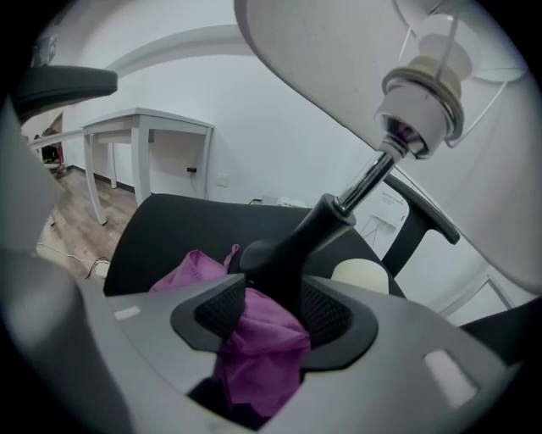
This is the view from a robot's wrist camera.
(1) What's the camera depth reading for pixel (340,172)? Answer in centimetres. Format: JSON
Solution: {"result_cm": 82.8}
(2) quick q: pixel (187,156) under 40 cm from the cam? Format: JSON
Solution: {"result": false}
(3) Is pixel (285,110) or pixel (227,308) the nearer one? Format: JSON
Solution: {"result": "pixel (227,308)"}
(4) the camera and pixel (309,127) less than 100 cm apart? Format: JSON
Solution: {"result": true}
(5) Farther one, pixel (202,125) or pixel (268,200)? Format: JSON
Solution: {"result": "pixel (268,200)"}
